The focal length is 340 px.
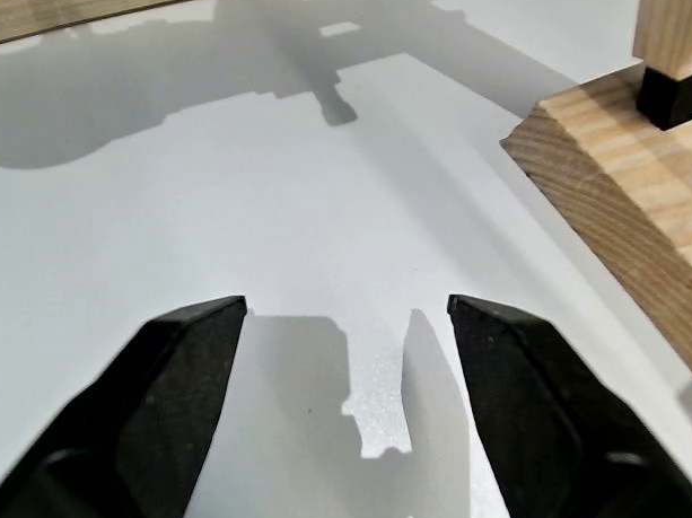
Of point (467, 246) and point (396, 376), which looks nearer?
point (396, 376)

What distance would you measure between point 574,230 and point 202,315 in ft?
0.494

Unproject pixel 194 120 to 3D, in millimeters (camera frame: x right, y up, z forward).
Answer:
(-76, 70, 178)

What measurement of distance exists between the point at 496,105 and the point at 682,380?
5.78 inches

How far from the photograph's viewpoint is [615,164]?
0.130m

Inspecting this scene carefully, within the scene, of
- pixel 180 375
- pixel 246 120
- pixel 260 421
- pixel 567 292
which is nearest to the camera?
pixel 180 375

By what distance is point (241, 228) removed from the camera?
14.8cm

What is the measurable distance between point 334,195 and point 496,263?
7.5cm

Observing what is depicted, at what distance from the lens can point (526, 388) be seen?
6.1 cm

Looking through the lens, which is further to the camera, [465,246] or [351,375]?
[465,246]

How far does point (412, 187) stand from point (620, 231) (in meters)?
0.081

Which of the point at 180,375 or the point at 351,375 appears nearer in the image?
the point at 180,375

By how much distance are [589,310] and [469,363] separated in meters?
0.076

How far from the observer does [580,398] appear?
54 millimetres

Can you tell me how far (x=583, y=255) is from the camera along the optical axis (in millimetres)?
143

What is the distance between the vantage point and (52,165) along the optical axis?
6.34 inches

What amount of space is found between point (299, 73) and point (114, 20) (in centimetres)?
12.8

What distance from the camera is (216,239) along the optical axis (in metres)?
0.144

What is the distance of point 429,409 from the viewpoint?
11.3cm

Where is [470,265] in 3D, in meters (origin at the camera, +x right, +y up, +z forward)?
(0.051, -0.003, 0.140)

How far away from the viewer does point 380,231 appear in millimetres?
148

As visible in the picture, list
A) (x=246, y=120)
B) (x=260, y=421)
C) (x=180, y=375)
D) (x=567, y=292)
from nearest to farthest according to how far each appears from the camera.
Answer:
(x=180, y=375)
(x=260, y=421)
(x=567, y=292)
(x=246, y=120)

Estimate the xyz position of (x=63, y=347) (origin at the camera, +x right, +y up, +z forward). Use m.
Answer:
(-0.101, -0.031, 0.120)
